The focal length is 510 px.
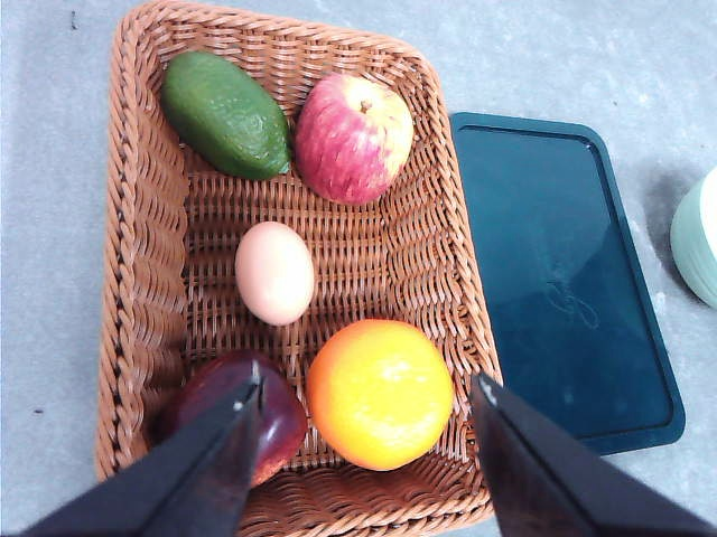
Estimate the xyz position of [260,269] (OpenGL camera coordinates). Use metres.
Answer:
(-0.061, -0.001, -0.274)

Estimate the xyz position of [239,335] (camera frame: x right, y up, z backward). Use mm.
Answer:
(-78, -39, -297)

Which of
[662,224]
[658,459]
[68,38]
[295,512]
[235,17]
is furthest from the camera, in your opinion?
[662,224]

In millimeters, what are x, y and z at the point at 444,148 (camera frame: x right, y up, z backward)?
(46, 77, -327)

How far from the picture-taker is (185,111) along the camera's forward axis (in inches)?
11.19

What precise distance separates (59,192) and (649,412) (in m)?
0.426

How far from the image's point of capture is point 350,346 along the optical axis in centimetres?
26.1

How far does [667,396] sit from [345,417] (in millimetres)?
281

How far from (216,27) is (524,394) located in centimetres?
30.8

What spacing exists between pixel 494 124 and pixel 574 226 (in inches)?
4.22

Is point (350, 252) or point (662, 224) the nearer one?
point (350, 252)

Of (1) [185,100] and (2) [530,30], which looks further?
(2) [530,30]

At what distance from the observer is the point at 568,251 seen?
1.348 feet

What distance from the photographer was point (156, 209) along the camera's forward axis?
274 millimetres

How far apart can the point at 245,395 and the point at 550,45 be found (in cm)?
49.6

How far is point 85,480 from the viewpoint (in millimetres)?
257

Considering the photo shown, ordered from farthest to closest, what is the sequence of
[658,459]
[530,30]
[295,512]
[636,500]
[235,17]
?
[530,30], [658,459], [235,17], [295,512], [636,500]

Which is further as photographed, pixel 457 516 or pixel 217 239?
pixel 217 239

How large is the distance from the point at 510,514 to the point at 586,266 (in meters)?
0.348

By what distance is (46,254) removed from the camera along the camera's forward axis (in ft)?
0.940

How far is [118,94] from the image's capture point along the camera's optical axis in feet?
0.862

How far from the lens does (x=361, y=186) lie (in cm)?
30.6

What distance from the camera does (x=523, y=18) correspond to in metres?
0.496
